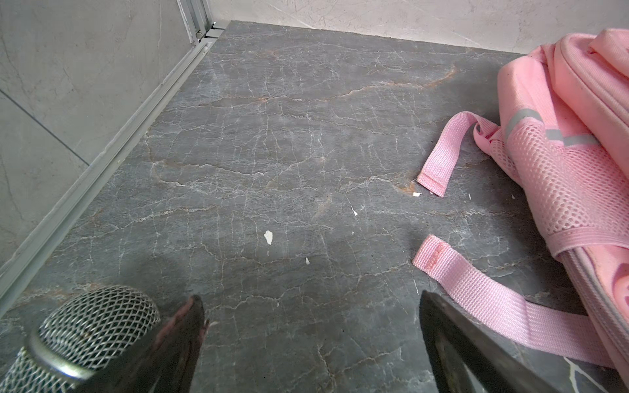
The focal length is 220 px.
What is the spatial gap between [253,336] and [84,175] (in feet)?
0.801

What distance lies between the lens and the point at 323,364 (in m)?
0.127

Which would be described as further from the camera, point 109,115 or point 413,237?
point 109,115

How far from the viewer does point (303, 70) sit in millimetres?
284

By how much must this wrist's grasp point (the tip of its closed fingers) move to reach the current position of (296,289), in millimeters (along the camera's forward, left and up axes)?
(53, 11, -12)

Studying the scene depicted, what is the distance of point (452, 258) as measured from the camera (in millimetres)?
143

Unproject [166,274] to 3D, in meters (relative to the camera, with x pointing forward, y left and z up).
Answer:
(0.151, 0.101, -0.054)

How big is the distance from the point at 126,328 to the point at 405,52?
0.389 meters

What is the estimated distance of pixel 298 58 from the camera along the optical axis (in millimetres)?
299

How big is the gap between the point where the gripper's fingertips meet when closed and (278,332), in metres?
0.055

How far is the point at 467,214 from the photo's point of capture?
0.594 feet

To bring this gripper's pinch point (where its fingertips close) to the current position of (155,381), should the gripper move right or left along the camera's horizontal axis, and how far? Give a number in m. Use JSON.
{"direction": "left", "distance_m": 0.048}

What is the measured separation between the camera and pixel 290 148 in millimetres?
214

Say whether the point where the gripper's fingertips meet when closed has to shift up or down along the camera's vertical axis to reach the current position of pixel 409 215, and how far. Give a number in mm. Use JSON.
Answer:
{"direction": "up", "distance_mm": 31}

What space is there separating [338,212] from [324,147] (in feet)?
0.222

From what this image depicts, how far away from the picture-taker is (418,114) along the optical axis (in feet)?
0.802

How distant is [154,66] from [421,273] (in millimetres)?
396

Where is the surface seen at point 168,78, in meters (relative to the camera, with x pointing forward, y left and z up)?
(0.307, 0.203, 0.146)

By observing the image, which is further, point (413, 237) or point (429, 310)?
point (413, 237)

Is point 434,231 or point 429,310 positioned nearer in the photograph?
point 429,310

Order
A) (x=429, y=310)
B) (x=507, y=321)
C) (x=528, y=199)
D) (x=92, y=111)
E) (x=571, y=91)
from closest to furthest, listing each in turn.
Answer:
(x=429, y=310) < (x=507, y=321) < (x=528, y=199) < (x=571, y=91) < (x=92, y=111)

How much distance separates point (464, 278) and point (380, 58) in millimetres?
280

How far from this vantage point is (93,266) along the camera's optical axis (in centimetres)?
15.2

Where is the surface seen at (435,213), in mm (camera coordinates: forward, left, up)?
(181, -101, -18)

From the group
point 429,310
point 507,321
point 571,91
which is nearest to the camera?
point 429,310

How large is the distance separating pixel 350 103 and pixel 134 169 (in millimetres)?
222

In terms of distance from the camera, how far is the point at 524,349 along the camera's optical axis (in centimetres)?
13.3
